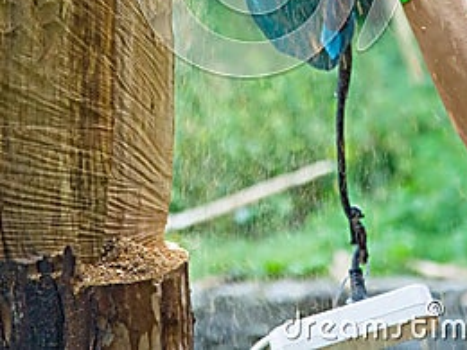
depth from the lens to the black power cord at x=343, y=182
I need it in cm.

Approx. 181.8 cm.

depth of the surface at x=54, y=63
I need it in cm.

Approx. 154.6 cm.

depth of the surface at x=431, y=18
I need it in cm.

Approx. 183.7 cm.

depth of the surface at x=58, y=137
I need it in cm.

Approx. 155.2 cm.

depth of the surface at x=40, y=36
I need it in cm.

Approx. 154.1 cm.

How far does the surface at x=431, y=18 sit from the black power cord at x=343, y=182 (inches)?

Approx. 6.4 in.

